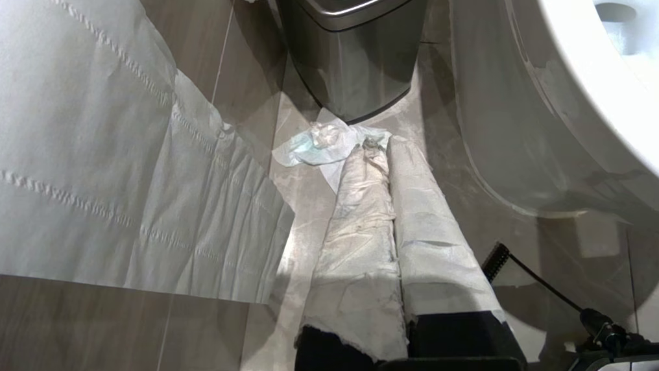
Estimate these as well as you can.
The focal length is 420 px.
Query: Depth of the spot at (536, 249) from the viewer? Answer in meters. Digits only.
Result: 0.684
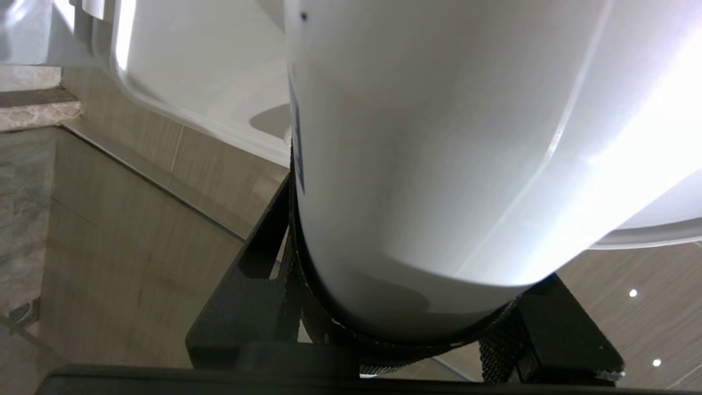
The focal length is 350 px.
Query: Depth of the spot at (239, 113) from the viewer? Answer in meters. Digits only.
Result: 0.264
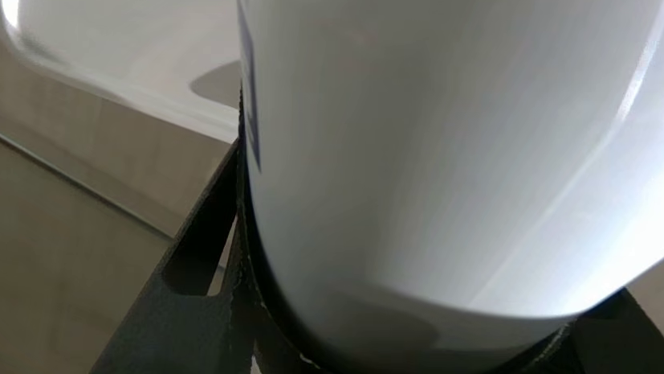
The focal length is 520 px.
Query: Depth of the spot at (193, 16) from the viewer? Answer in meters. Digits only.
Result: 0.253
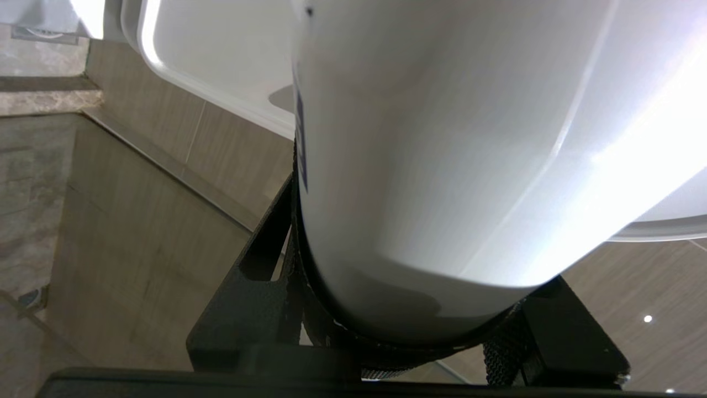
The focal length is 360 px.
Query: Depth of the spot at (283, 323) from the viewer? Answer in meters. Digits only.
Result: 0.072
